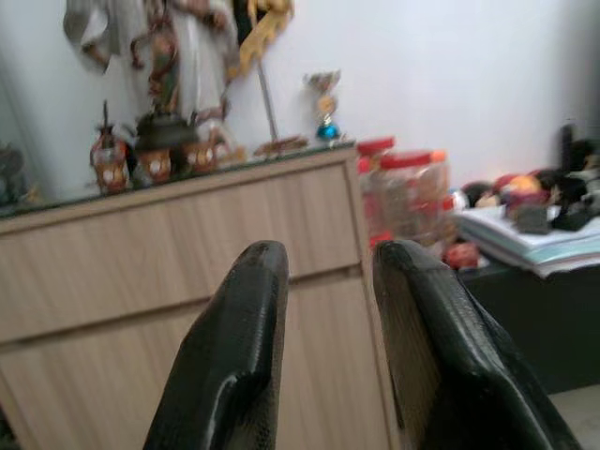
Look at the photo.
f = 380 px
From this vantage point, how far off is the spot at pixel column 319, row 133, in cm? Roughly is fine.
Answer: It's roughly 106 centimeters from the lens.
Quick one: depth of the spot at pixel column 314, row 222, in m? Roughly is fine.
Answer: 0.54 meters.
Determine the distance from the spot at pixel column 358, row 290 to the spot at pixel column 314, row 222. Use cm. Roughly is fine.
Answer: Straight line: 13 centimeters.
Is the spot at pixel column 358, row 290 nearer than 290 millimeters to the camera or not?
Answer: No
